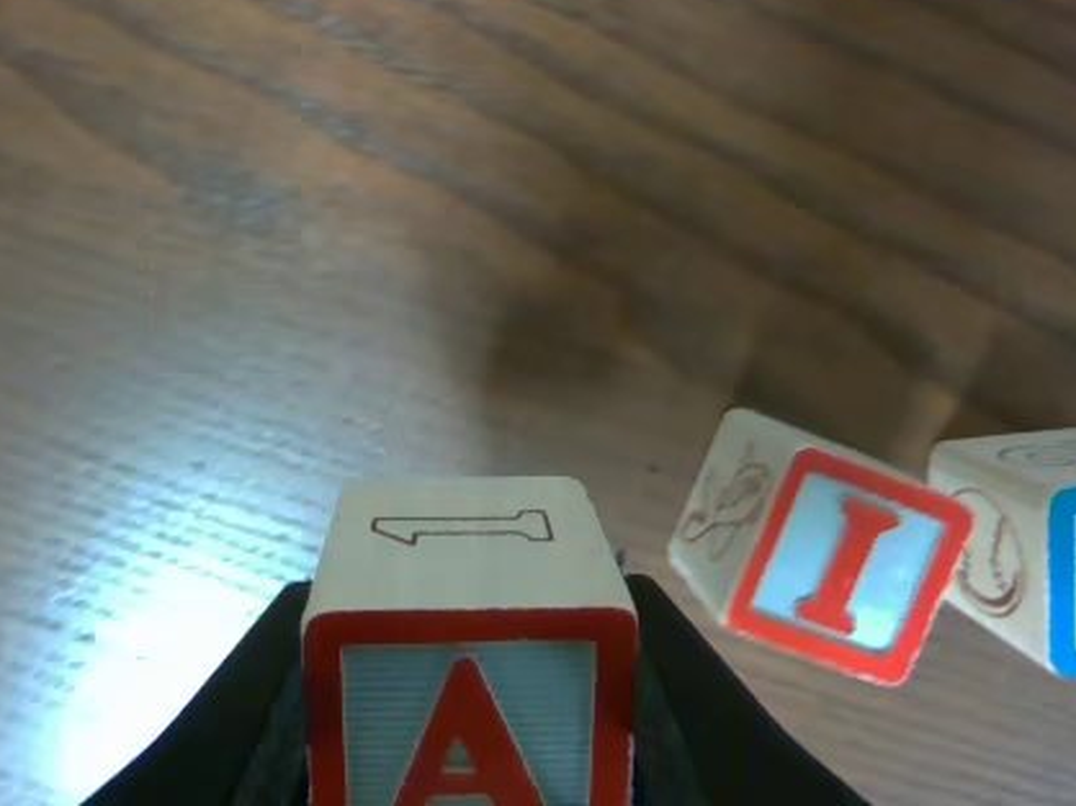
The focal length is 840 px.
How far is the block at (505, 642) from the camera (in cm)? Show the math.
Physical size ≈ 3.0 cm
Endpoints: (305, 642), (637, 642)
Size in pixels = 637 - 305 = 332 px
Depth = focal length · physical size / size in pixels = 840 · 3.0 / 332 = 7.6 cm
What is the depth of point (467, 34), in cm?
14.3
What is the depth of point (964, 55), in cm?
14.4
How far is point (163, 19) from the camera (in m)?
0.141
